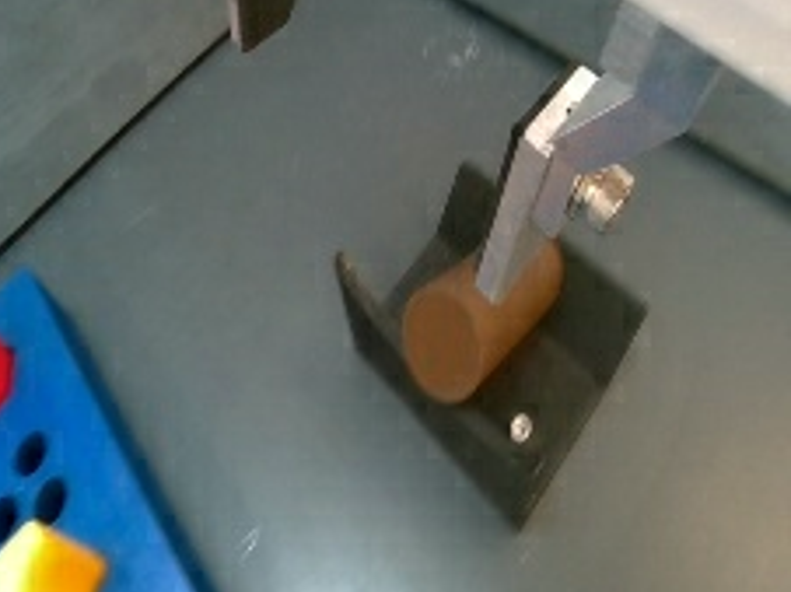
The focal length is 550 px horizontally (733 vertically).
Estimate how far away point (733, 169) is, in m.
0.344
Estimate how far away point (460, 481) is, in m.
0.294
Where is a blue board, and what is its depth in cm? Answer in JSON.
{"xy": [50, 453], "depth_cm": 28.9}
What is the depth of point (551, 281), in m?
0.291
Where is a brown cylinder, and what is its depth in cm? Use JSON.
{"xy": [453, 334], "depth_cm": 23.6}
